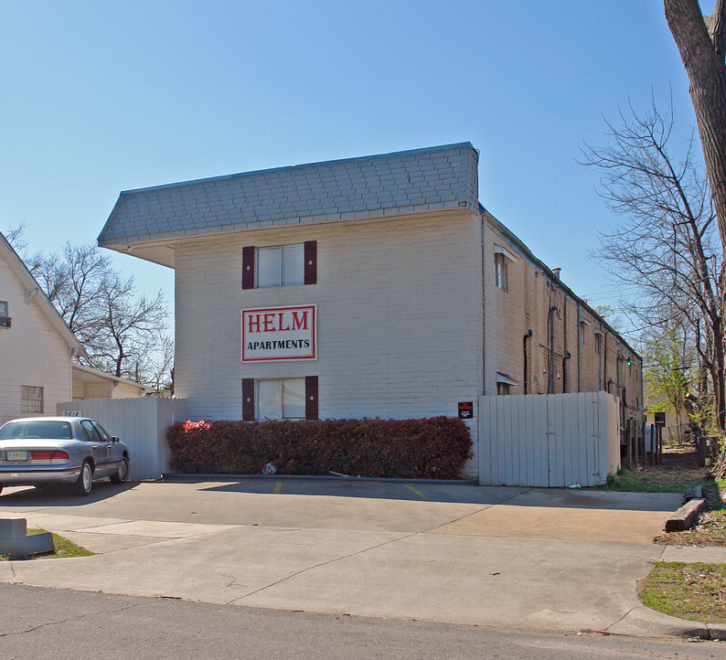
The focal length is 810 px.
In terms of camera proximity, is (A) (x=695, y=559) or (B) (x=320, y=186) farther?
(B) (x=320, y=186)

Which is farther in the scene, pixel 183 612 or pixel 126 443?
pixel 126 443

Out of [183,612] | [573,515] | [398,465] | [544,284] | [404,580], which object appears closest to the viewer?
[183,612]

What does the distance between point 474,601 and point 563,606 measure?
0.77 metres

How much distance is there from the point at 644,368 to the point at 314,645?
54.0 m

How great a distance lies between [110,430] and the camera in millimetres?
20391

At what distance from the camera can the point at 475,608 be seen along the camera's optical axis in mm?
6841

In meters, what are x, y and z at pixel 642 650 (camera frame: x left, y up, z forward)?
(-1.96, -2.24, 5.58)

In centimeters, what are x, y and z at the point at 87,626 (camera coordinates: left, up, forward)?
(210, -226, 612)

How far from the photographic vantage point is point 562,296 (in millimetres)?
28524

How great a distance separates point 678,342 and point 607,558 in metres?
41.3

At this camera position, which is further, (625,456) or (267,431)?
(625,456)

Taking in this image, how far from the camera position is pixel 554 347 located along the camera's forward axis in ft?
87.1

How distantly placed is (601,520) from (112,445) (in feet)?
33.1

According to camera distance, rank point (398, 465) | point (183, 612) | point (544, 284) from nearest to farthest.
point (183, 612), point (398, 465), point (544, 284)

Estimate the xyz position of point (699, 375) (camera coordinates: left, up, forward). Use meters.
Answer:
(-18.24, -2.46, 43.60)

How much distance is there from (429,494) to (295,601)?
864 centimetres

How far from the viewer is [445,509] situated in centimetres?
1346

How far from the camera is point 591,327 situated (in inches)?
1333

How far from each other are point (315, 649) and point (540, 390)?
1980 centimetres

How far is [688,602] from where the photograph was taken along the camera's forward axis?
21.8 ft

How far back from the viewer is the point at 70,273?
2000 inches

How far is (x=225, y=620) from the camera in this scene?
6.41m
